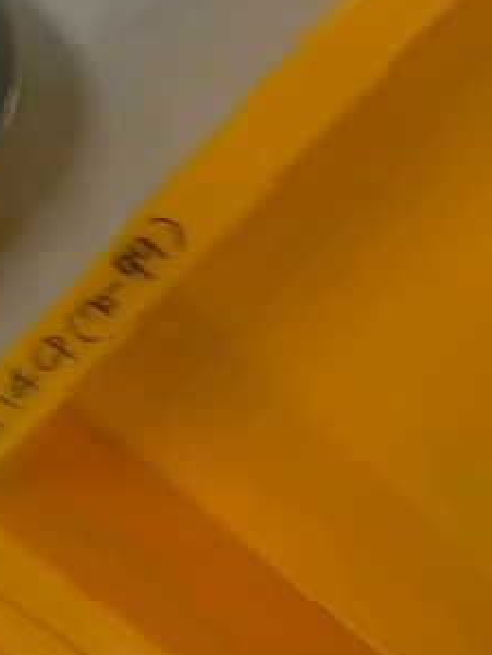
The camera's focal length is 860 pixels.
depth of the spot at pixel 386,399	270 mm
camera range to the spot at pixel 79,96	247 mm
nearer to lens (the spot at pixel 268,288 / the spot at pixel 414,640)	The spot at pixel 268,288
camera range to the spot at pixel 427,392	269 mm
